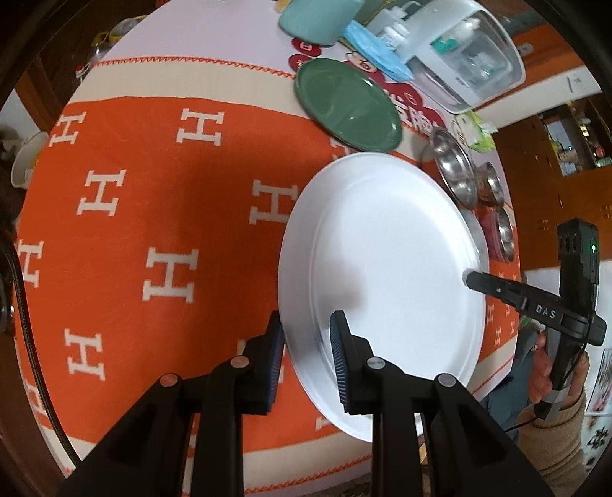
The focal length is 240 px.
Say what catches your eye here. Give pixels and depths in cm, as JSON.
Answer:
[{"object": "orange cloth", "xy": [153, 172], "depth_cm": 17.7}, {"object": "green plate", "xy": [346, 103], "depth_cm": 28.2}, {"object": "white plate", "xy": [383, 283], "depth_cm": 17.4}]

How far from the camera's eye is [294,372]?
0.706 feet

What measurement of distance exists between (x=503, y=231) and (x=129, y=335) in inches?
25.93

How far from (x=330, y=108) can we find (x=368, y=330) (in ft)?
0.901

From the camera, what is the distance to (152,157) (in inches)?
6.95

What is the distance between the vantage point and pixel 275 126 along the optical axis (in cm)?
23.4

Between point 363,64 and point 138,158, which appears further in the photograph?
point 363,64

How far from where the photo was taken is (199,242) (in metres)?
0.193

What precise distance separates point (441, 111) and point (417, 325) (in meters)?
0.555

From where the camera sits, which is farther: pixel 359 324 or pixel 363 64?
pixel 363 64

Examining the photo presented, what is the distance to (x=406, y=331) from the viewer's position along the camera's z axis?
0.177 m

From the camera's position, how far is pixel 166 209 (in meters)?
0.182

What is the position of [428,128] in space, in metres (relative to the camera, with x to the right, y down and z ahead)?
(0.256, -0.269, 0.380)

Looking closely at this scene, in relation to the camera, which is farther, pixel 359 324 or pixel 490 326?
pixel 490 326

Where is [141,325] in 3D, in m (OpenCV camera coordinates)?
(-0.142, 0.058, 0.163)

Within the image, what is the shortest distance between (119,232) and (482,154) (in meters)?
0.850

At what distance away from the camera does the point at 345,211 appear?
0.156 meters

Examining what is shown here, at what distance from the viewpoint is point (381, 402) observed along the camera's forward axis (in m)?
0.061
